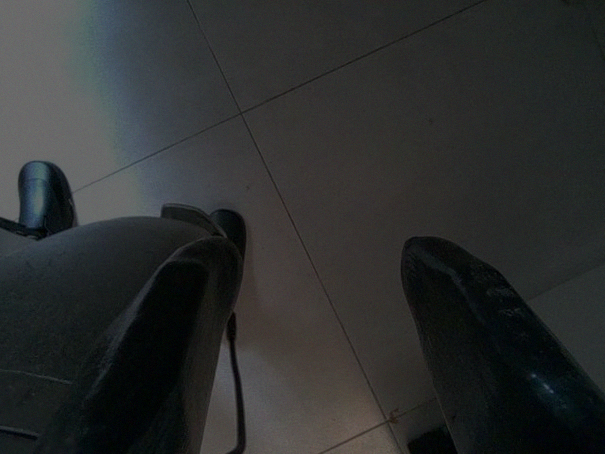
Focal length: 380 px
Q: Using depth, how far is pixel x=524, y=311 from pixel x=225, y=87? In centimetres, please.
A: ~60 cm
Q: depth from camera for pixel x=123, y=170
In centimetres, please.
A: ~60 cm
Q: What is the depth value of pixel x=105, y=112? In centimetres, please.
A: ~59 cm
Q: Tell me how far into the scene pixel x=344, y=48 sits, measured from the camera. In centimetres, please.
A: ~60 cm
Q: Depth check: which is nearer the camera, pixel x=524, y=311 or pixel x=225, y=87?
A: Pixel x=524, y=311
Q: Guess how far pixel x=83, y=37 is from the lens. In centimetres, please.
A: ~58 cm
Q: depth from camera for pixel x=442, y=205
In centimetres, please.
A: ~63 cm
